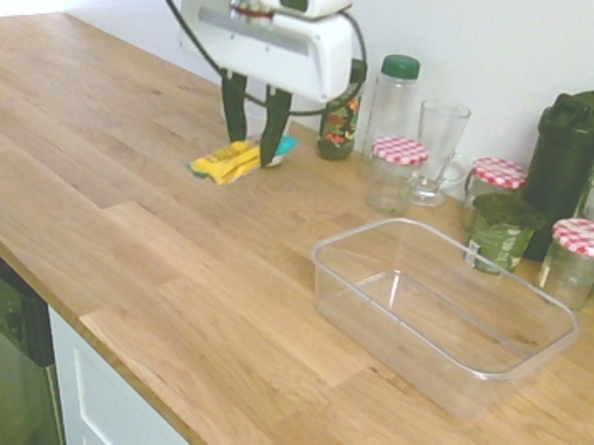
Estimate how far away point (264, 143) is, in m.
0.712
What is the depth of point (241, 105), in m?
0.711
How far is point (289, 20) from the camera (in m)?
0.597
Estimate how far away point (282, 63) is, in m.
0.637
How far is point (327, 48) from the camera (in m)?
0.593
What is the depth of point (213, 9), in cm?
66.1
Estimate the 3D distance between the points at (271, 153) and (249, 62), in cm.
10.1
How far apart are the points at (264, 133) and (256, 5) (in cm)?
13.2
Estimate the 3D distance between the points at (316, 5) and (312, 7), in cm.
0.4
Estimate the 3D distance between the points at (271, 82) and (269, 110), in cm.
2.9
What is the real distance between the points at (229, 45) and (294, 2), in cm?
10.7
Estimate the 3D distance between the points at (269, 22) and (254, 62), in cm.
4.4
